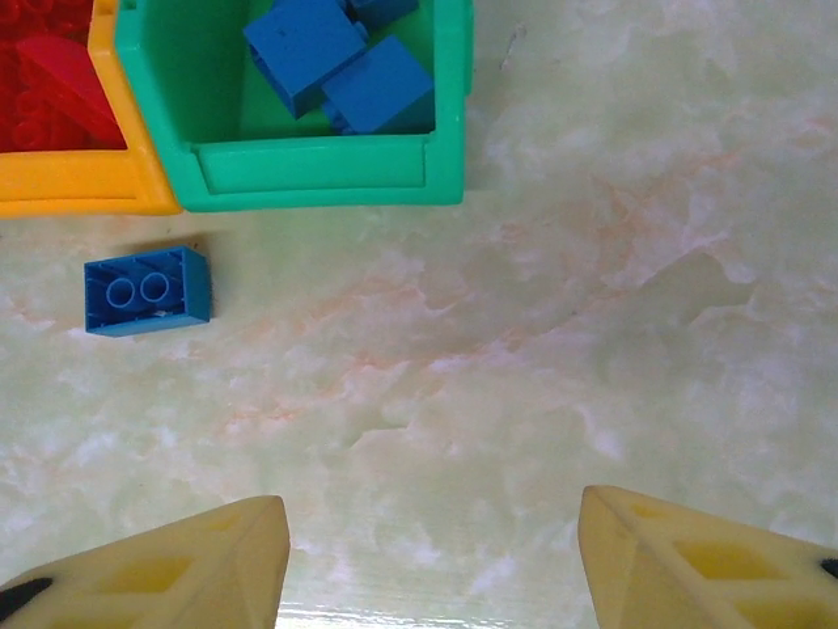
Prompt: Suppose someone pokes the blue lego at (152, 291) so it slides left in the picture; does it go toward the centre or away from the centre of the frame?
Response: away from the centre

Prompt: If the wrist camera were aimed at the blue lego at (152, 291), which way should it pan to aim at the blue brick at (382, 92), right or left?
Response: right

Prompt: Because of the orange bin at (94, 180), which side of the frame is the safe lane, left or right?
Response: right

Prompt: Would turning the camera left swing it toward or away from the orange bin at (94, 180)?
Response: toward

